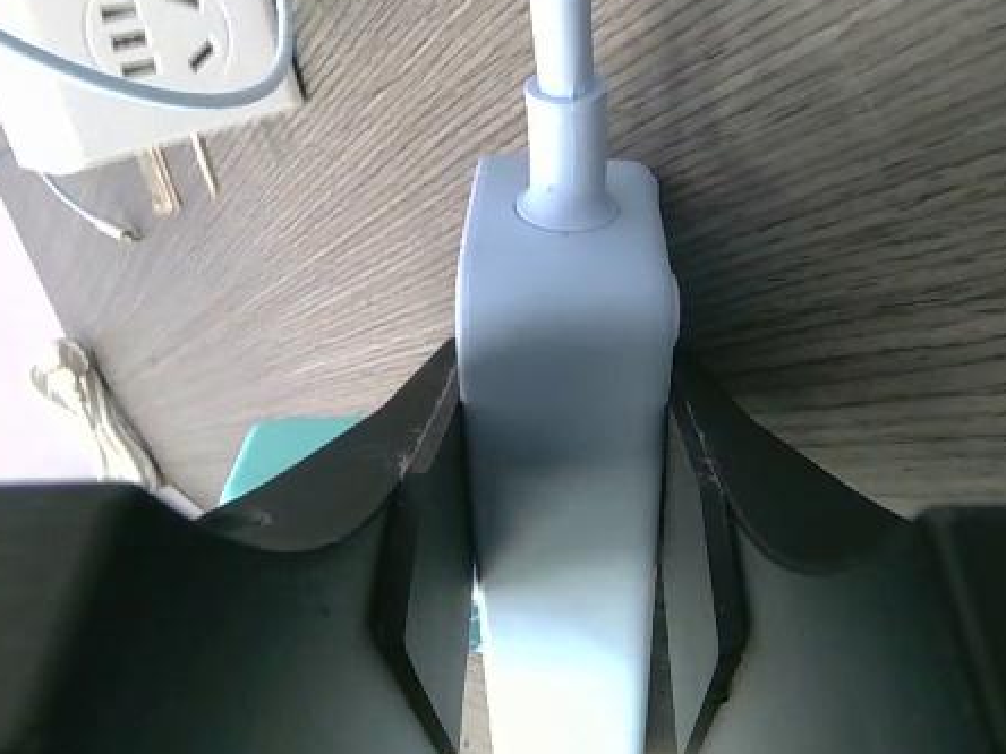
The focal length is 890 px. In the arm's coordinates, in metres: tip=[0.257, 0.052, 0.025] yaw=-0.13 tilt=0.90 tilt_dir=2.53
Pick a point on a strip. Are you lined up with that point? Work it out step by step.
Strip: at (565, 392)
Where the gripper would land, going straight down: (634, 330)
Offset right in the picture ~ 0.026 m (measured parallel to the ground, though from here the point appears left of the landing spot)
Offset up in the picture ~ 0.019 m (measured parallel to the ground, though from here the point appears below the landing spot)
Picture right, in the arm's axes = (cos(yaw), sin(yaw)) = (cos(-0.13), sin(-0.13)) = (0.992, -0.130)
Picture up, in the arm's axes = (-sin(yaw), cos(yaw)) = (0.130, 0.992)
Move = offset right * picture right + offset up * picture up = 0.026 * (0.992, -0.130) + 0.019 * (0.130, 0.992) = (0.028, 0.015) m
New position = tip + move = (0.257, 0.052) + (0.028, 0.015) = (0.285, 0.067) m
Length of the move = sqrt(0.028**2 + 0.015**2) = 0.032 m
Lined up (within 0.02 m)? 0.032 >= 0.02, so no
